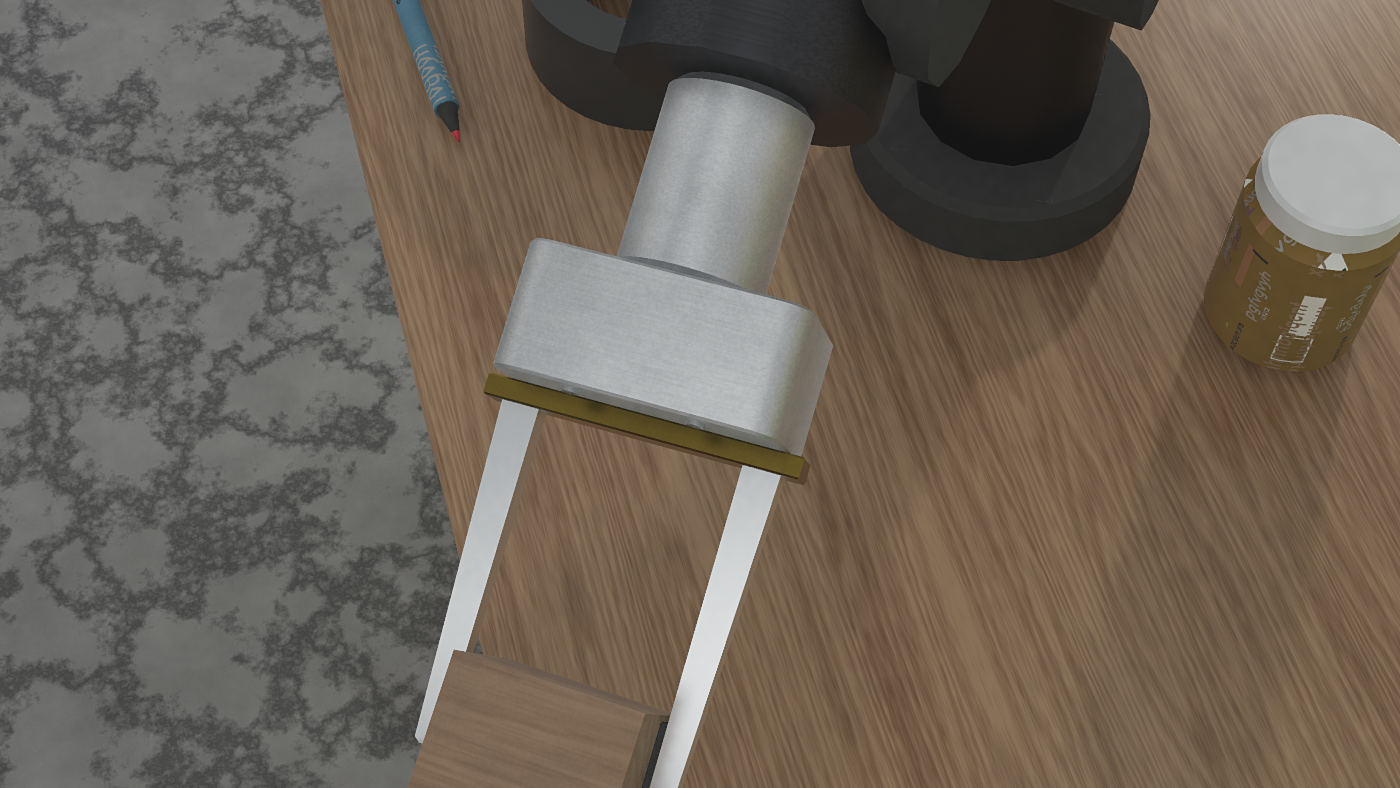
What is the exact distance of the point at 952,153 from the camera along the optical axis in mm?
851

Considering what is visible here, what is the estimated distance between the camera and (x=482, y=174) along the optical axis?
34.89 inches

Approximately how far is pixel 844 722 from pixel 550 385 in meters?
0.267

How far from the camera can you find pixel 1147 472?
80.9 centimetres

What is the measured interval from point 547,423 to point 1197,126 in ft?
1.060

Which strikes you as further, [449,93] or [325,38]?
[325,38]

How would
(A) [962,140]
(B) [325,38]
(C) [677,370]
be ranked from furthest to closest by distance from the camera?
(B) [325,38], (A) [962,140], (C) [677,370]

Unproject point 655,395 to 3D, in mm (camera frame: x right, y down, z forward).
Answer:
(-11, 0, 510)

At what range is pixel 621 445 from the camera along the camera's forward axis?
2.667 ft

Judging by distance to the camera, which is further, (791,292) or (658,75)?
(791,292)

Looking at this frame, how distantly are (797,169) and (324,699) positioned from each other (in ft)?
3.280

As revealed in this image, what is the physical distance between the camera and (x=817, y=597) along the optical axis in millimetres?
777

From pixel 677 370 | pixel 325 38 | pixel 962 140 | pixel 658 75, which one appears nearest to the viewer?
pixel 677 370

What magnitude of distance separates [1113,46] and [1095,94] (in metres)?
0.029

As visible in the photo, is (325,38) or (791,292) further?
(325,38)

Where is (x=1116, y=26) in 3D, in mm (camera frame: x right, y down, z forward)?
(191, -169, 938)

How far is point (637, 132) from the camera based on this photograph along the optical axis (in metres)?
0.900

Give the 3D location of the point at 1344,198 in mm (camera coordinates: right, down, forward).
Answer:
(241, -73, 764)

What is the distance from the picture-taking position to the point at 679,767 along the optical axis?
1.699 feet

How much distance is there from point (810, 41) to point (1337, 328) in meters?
0.372

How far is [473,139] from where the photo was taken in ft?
2.942

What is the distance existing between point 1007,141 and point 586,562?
24.4 cm

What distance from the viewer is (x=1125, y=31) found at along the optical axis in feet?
3.073
